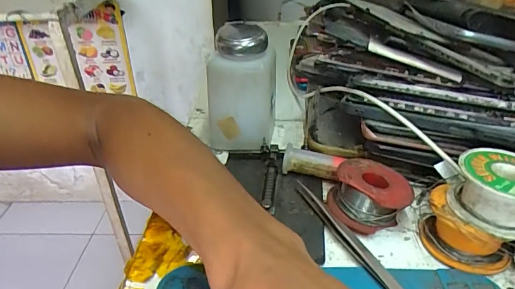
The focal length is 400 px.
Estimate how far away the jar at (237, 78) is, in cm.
34.0
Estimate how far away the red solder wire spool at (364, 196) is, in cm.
27.9
